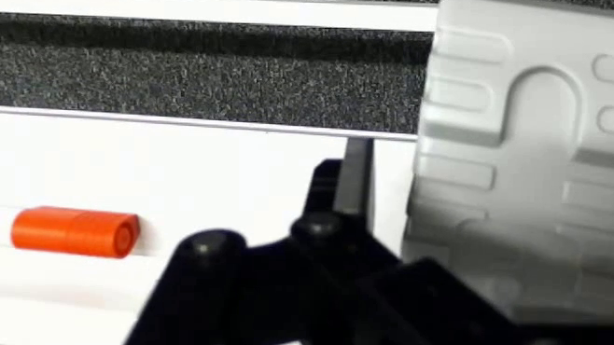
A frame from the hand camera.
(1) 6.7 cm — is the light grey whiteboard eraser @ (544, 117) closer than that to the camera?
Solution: No
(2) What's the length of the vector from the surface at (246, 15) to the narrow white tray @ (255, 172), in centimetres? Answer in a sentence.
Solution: The surface at (246, 15) and the narrow white tray @ (255, 172) sit about 48.8 cm from each other.
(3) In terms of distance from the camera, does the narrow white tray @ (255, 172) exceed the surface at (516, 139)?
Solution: Yes
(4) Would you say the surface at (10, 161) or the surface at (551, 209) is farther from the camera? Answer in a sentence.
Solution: Comparing the surface at (10, 161) with the surface at (551, 209), the object at greater depth is the surface at (10, 161).
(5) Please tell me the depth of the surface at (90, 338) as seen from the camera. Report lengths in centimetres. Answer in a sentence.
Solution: The scene depth at the surface at (90, 338) is 26.8 cm.
